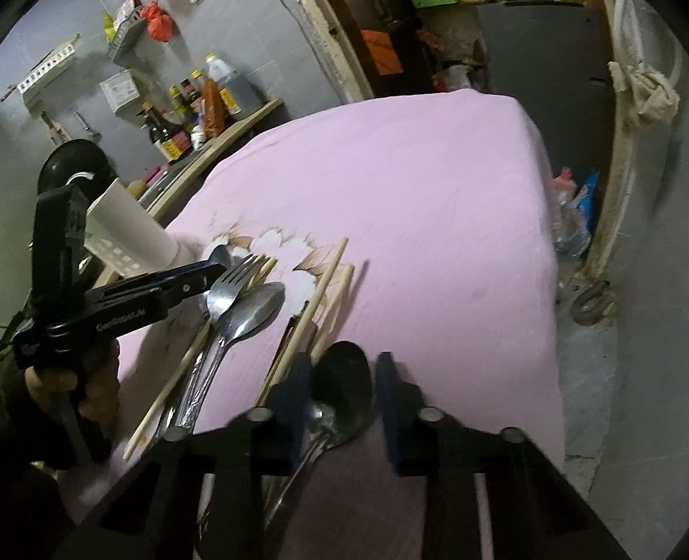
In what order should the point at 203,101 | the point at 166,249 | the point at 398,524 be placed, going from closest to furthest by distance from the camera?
1. the point at 398,524
2. the point at 166,249
3. the point at 203,101

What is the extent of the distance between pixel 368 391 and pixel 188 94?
1.111 m

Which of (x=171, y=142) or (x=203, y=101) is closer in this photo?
(x=203, y=101)

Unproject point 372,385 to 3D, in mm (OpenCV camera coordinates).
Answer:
(12, 44, 111)

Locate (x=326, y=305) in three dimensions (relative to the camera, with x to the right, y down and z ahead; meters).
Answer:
(-0.011, 0.015, 0.167)

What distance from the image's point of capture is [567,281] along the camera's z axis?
0.777 meters

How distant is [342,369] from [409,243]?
0.313 feet

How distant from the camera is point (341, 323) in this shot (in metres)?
0.156

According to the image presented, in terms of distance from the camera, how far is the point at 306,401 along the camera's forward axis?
89 mm

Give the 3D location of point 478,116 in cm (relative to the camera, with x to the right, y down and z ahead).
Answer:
(14.3, -17.5, 23.8)

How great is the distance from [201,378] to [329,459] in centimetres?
10.7

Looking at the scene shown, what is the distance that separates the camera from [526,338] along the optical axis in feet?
0.362

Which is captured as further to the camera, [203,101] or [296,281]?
[203,101]

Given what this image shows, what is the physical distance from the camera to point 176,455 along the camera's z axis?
2.17 inches

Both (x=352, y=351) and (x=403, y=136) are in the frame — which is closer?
(x=352, y=351)

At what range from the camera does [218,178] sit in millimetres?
383

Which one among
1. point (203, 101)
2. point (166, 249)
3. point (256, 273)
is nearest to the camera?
point (256, 273)

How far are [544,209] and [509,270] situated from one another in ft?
0.218

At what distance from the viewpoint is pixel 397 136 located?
261 mm

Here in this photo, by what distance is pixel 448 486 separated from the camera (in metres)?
0.050

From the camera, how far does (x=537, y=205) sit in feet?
0.501

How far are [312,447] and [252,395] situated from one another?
0.172 ft

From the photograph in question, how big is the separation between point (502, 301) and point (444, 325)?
3.3 centimetres
